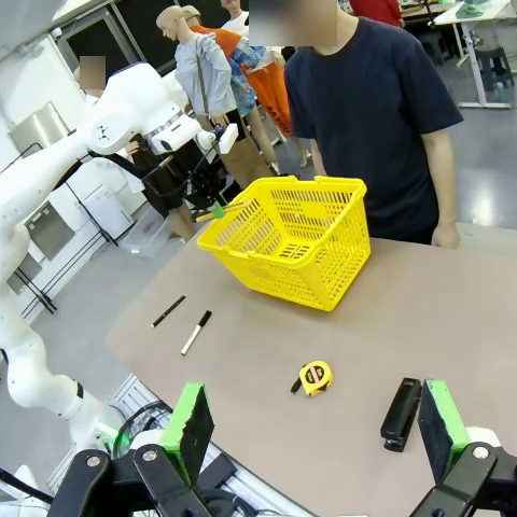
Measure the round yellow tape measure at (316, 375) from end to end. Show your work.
Real span ≈ 6.5 cm
Endpoints: (308, 393), (323, 362)
Span in the image = sqrt((323 - 308)^2 + (393 - 362)^2) = 34 px
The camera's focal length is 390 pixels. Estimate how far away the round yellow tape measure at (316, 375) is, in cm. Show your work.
Distance from the camera = focal length * real span / span in the image = 390 * 6.5 / 34 = 74.6 cm
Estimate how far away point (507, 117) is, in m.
2.853
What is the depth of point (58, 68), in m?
3.141
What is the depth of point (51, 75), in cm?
311.3
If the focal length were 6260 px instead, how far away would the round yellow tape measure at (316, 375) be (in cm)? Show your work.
Distance from the camera = focal length * real span / span in the image = 6260 * 6.5 / 34 = 1196.8 cm
